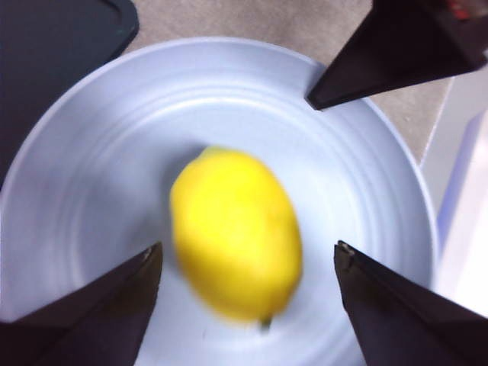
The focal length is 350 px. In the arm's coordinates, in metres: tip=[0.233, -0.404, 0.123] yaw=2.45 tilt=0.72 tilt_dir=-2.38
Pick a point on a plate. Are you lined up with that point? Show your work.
Plate: at (92, 168)
Spot straight below the gripper: (244, 262)
Gap right in the picture ≈ -0.085 m
Gap up in the picture ≈ 0.058 m
Picture right, in the arm's axes = (cos(yaw), sin(yaw)) = (cos(2.45), sin(2.45)) = (-0.770, 0.638)
Picture up, in the arm's axes = (-sin(yaw), cos(yaw)) = (-0.638, -0.770)
Move = gap right × picture right + gap up × picture up = -0.085 × (-0.770, 0.638) + 0.058 × (-0.638, -0.770) = (0.028, -0.099) m
Goal = tip + move = (0.233, -0.404) + (0.028, -0.099) = (0.261, -0.503) m
Distance to move = √(0.028² + (-0.099)²) = 0.103 m
Lined up (within 0.02 m)? 0.103 ≥ 0.02, so no
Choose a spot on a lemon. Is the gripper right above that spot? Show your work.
Lemon: at (235, 232)
Spot straight below the gripper: (244, 262)
Gap right in the picture ≈ -0.004 m
Gap up in the picture ≈ 0.013 m
Picture right, in the arm's axes = (cos(yaw), sin(yaw)) = (cos(2.45), sin(2.45)) = (-0.770, 0.638)
Picture up, in the arm's axes = (-sin(yaw), cos(yaw)) = (-0.638, -0.770)
Move = gap right × picture right + gap up × picture up = -0.004 × (-0.770, 0.638) + 0.013 × (-0.638, -0.770) = (-0.005, -0.013) m
Goal = tip + move = (0.233, -0.404) + (-0.005, -0.013) = (0.228, -0.417) m
Distance to move = √((-0.005)² + (-0.013)²) = 0.014 m
Lined up (within 0.02 m)? 0.014 < 0.02, so yes
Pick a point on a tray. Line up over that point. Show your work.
Tray: at (53, 53)
Spot straight below the gripper: (244, 262)
Gap right in the picture ≈ -0.135 m
Gap up in the picture ≈ 0.157 m
Picture right, in the arm's axes = (cos(yaw), sin(yaw)) = (cos(2.45), sin(2.45)) = (-0.770, 0.638)
Picture up, in the arm's axes = (-sin(yaw), cos(yaw)) = (-0.638, -0.770)
Move = gap right × picture right + gap up × picture up = -0.135 × (-0.770, 0.638) + 0.157 × (-0.638, -0.770) = (0.004, -0.207) m
Goal = tip + move = (0.233, -0.404) + (0.004, -0.207) = (0.237, -0.611) m
Distance to move = √(0.004² + (-0.207)²) = 0.207 m
Lined up before moving (within 0.02 m)? 0.207 ≥ 0.02, so no
